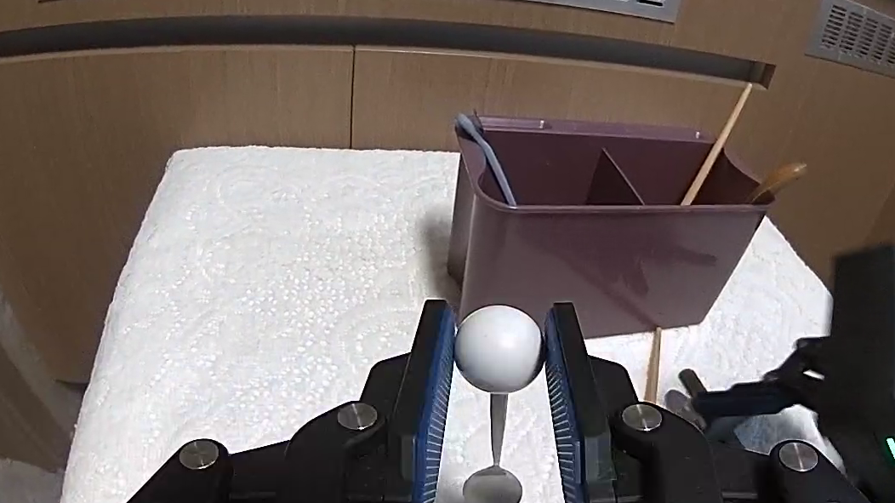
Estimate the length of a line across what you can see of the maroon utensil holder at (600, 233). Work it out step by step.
True size ~ 13.2 cm
Opposite edges: (601, 335), (613, 124)
Apparent size = sqrt((613 - 601)**2 + (335 - 124)**2) = 211 px
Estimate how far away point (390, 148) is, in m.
0.469
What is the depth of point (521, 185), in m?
0.322
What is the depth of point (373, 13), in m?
0.398
